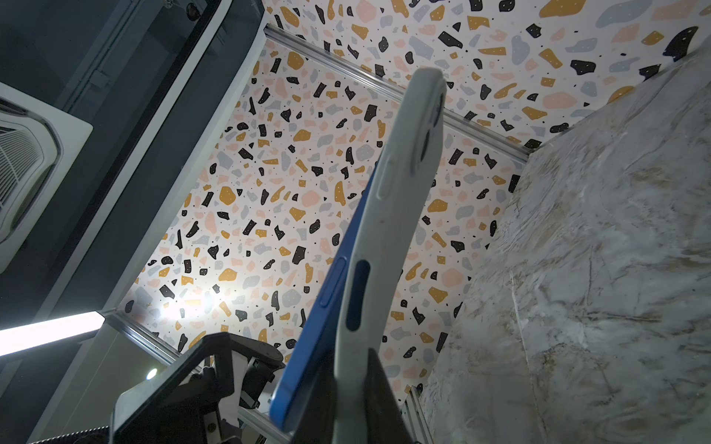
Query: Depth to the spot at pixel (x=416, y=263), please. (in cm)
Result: about 77 centimetres
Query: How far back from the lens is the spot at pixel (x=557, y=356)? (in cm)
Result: about 33 centimetres
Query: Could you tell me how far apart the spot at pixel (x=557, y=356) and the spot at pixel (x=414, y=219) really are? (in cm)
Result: about 37 centimetres
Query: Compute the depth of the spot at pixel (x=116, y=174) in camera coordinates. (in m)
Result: about 1.68 metres
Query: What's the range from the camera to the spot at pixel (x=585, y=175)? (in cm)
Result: about 45 centimetres
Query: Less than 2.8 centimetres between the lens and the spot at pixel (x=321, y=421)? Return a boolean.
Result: false
